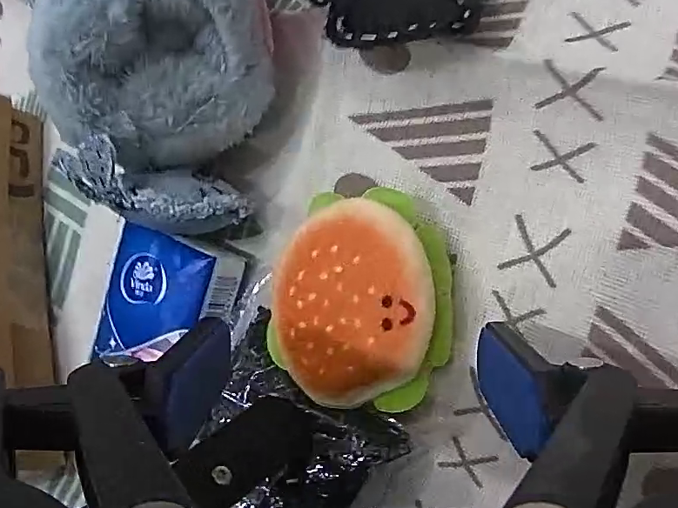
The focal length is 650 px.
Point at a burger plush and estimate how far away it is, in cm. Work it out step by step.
Location: (363, 278)
Endpoints: (272, 290), (452, 306)
Size in the image = sqrt((452 - 272)^2 + (306 - 290)^2) = 181 px
Real size ≈ 4.8 cm
Depth = focal length * real size / size in the image = 650 * 4.8 / 181 = 17.2 cm
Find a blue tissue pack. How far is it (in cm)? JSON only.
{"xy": [169, 283], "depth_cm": 20.6}
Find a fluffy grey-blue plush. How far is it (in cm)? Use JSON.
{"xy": [145, 39], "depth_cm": 17.8}
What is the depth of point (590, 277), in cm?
15.3
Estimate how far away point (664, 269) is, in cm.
14.1
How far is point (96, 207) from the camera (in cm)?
27.2
